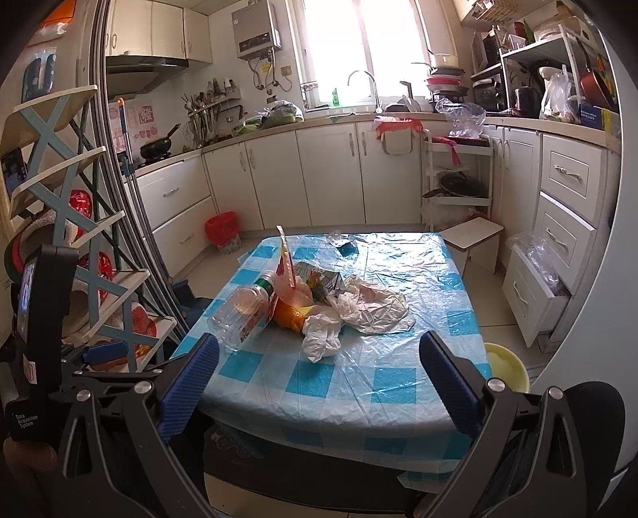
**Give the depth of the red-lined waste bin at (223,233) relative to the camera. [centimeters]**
160.4 centimeters

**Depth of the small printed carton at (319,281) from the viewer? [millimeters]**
398 millimeters

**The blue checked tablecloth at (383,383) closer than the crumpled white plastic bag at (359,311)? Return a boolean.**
true

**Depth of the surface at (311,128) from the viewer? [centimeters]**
131.4 centimeters

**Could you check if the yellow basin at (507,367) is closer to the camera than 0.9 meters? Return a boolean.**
true

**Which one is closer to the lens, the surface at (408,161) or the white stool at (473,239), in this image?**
the white stool at (473,239)

